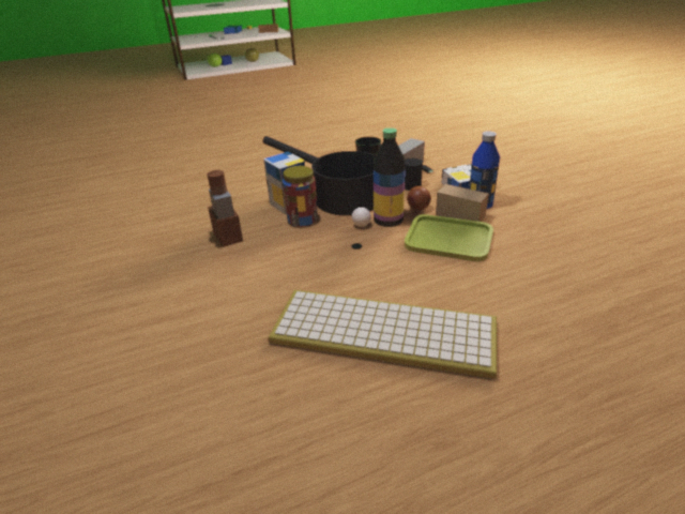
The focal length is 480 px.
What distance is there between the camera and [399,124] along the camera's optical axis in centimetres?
165.5

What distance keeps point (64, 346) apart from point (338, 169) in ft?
2.406

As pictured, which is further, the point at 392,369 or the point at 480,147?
the point at 480,147

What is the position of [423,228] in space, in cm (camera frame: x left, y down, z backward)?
(-17.9, -6.3, -107.0)

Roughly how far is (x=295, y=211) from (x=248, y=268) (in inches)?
7.12

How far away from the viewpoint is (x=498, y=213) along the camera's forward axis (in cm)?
111.7

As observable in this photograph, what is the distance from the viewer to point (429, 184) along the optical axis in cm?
125.8

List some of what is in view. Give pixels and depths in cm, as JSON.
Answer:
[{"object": "bottle", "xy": [389, 181], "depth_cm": 102.4}, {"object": "block", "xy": [226, 228], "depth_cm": 102.7}, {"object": "tray", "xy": [450, 238], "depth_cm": 103.2}]

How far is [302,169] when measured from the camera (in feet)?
3.494

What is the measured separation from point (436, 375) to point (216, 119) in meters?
1.405

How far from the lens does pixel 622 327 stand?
2.592ft

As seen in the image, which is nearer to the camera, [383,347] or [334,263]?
[383,347]

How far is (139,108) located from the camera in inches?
76.52

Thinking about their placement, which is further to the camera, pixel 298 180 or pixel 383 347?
pixel 298 180

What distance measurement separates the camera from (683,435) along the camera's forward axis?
62.1 cm

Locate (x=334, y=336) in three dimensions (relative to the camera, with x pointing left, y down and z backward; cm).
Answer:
(1.3, 12.8, -77.5)

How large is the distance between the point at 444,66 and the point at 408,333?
189.5 cm

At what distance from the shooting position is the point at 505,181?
125.6cm
